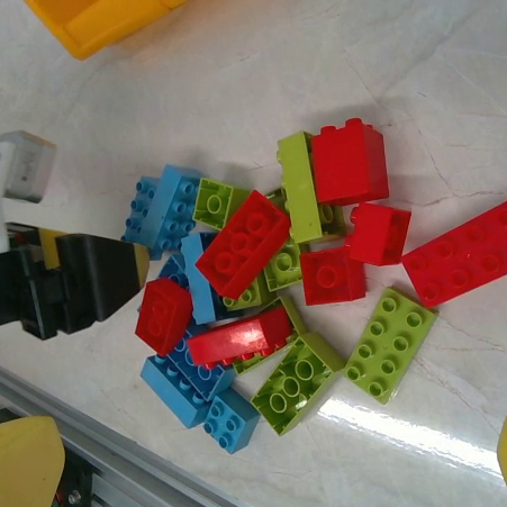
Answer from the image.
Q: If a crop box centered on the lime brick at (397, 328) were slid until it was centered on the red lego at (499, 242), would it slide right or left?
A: right
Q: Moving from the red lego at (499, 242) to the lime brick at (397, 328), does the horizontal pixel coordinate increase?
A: no
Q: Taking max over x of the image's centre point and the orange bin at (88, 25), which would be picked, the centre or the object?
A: the centre
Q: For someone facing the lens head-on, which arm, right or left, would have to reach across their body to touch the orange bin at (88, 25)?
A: left
